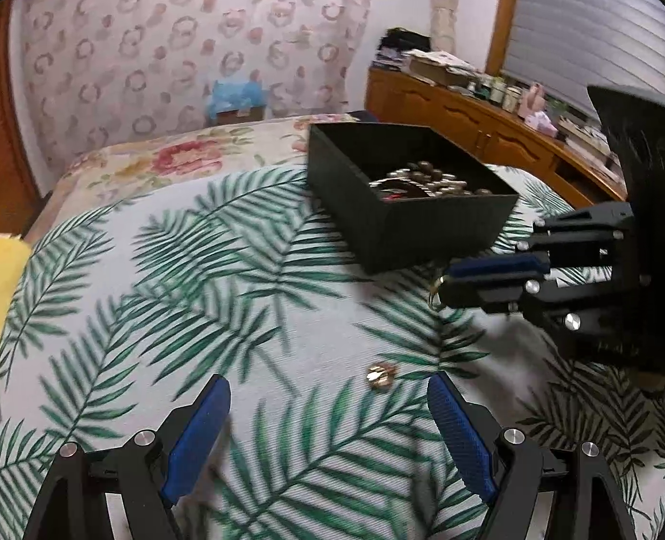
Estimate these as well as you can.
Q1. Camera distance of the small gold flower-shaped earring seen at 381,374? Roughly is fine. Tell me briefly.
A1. Close to 14 cm.

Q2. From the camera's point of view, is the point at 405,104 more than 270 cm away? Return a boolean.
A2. false

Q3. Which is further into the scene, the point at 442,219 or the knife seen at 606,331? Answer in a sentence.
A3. I'd need a view that shows the knife, and this one doesn't.

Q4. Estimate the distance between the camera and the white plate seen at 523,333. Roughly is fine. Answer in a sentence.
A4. I can't find the white plate in this picture.

